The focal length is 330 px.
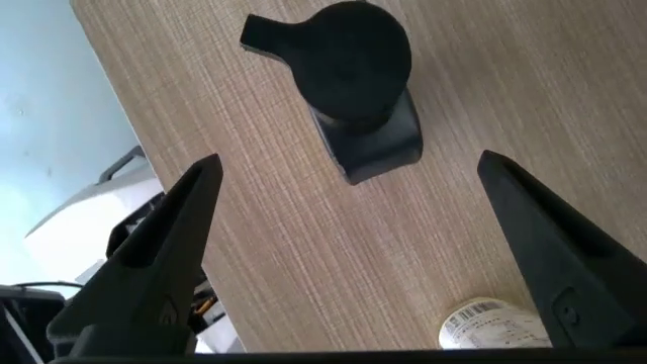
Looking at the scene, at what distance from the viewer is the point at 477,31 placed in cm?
21.5

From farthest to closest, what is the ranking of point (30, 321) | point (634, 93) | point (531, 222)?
point (30, 321)
point (634, 93)
point (531, 222)

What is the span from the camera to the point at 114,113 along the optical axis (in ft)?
3.197

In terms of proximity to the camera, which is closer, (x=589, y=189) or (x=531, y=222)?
(x=531, y=222)

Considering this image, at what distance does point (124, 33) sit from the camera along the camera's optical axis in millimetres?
240

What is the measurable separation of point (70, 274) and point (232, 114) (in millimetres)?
850

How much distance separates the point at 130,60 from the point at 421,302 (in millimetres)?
268

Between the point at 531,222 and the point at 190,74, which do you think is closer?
the point at 531,222

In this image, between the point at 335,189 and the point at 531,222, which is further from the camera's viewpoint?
the point at 335,189

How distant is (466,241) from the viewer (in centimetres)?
21.8

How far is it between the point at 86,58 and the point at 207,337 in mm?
873

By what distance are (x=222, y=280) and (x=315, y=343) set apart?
0.257 ft

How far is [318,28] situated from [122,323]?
0.080m

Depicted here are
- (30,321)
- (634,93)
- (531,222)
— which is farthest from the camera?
(30,321)

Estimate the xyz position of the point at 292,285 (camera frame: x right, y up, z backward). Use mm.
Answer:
(-20, -73, -231)

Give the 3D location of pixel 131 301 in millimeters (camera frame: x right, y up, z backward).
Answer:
(-39, -24, -67)

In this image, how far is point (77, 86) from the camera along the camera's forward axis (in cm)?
98.0

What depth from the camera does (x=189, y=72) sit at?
23.5 centimetres

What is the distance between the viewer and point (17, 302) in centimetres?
48.5

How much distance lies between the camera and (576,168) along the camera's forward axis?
210 mm

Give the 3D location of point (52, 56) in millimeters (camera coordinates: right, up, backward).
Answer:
(-809, 372, -984)

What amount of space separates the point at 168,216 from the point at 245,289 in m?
0.159

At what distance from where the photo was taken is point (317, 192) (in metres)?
0.228
